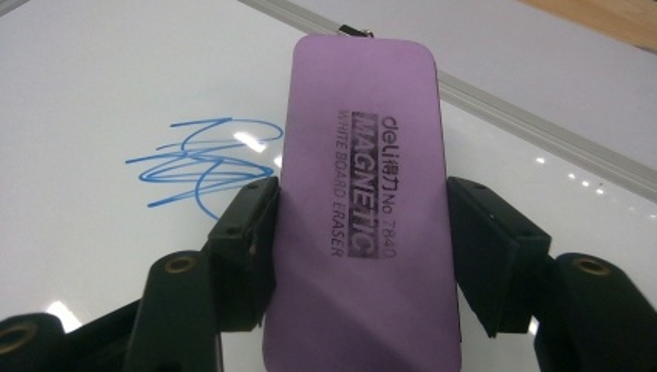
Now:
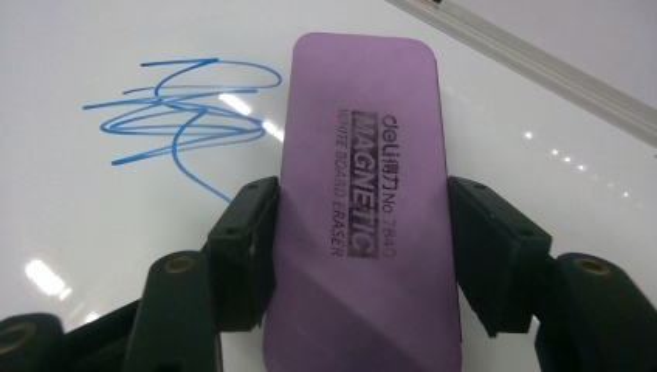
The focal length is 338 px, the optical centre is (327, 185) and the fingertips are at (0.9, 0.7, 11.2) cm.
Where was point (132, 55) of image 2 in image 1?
[163, 118]
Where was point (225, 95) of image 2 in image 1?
[238, 147]
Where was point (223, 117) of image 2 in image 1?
[237, 165]
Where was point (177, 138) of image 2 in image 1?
[199, 184]
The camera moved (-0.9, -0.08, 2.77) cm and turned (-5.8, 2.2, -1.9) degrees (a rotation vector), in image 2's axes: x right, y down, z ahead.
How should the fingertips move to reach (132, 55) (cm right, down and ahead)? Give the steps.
In image 1: (163, 118)
Lens distortion: small
Corrected for the turn = (163, 118) rotated by (5.8, -2.2, 1.9) degrees = (145, 74)
Parallax in y = 74 − 55 = 19 px
Pixels from centre = 74 − 185 = -111 px
Depth = (focal length × move down − pixels from centre × move ahead) ÷ parallax = (338 × (-0.08) − (-111) × 2.77) ÷ 19 = (-27.04 − (-307.47)) ÷ 19 = 280.43 ÷ 19 = 14.8 cm
Right of the camera = (x − centre x) × depth ÷ focal length = (132 − 327) × 14.8 ÷ 338 = -8.5 cm
Down from the camera = (y − centre y) × depth ÷ focal length = (55 − 185) × 14.8 ÷ 338 = -5.7 cm
Offset = (right, down, depth) − fingertips = (-8.5, -5.7, 14.8) − (0.9, 0.7, 11.2) = (-9.4, -6.4, 3.6) cm
Is that point where the fingertips would close? no
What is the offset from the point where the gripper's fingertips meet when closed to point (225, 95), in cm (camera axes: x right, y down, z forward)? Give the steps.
In image 1: (238, 147)
Lens distortion: small
Corrected for the turn = (238, 147) rotated by (5.8, -2.2, 1.9) degrees = (224, 108)
Parallax in y = 108 − 95 = 13 px
Pixels from centre = 108 − 185 = -77 px
Depth = (focal length × move down − pixels from centre × move ahead) ÷ parallax = (338 × (-0.08) − (-77) × 2.77) ÷ 13 = (-27.04 − (-213.29)) ÷ 13 = 186.25 ÷ 13 = 14.3 cm
Right of the camera = (x − centre x) × depth ÷ focal length = (225 − 327) × 14.3 ÷ 338 = -4.3 cm
Down from the camera = (y − centre y) × depth ÷ focal length = (95 − 185) × 14.3 ÷ 338 = -3.8 cm
Offset = (right, down, depth) − fingertips = (-4.3, -3.8, 14.3) − (0.9, 0.7, 11.2) = (-5.2, -4.5, 3.1) cm
Is that point where the fingertips would close? no
